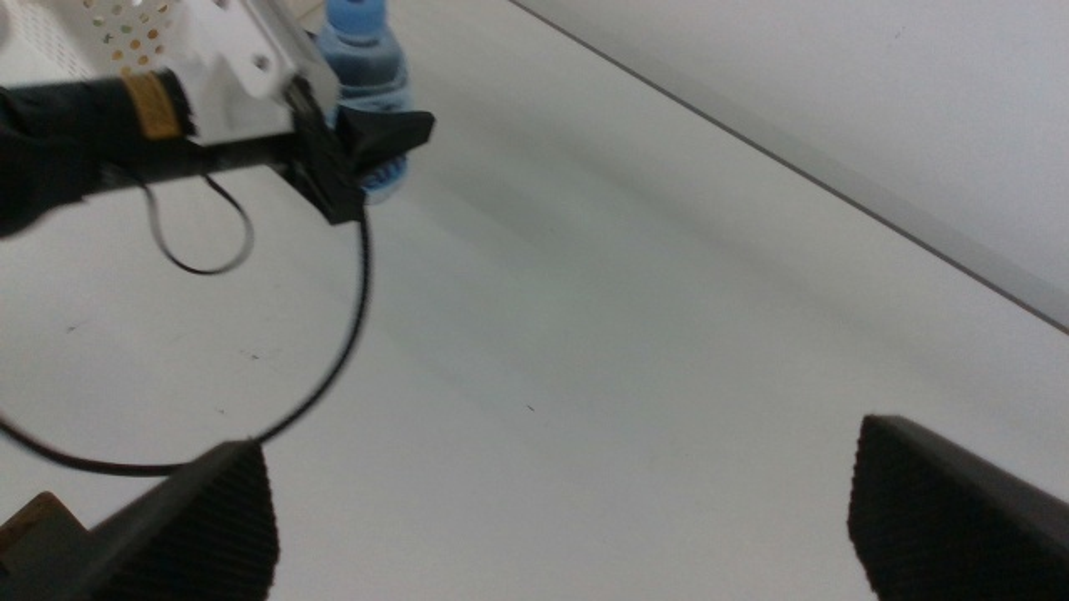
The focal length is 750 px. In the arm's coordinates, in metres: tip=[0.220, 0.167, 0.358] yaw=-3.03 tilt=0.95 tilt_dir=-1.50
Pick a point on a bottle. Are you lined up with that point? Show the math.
Bottle: at (358, 44)
Spot straight below the gripper: below the picture
Gap right in the picture ~ -0.093 m
Gap up in the picture ~ 0.301 m
Picture right, in the arm's axes = (cos(yaw), sin(yaw)) = (cos(-3.03), sin(-3.03)) = (-0.994, -0.111)
Picture up, in the arm's axes = (-sin(yaw), cos(yaw)) = (0.111, -0.994)
Move = gap right * picture right + gap up * picture up = -0.093 * (-0.994, -0.111) + 0.301 * (0.111, -0.994) = (0.126, -0.289) m
New position = tip + move = (0.220, 0.167) + (0.126, -0.289) = (0.346, -0.122) m
Distance to move = sqrt(0.126**2 + (-0.289)**2) = 0.315 m
Lined up (within 0.02 m)? 0.315 >= 0.02, so no
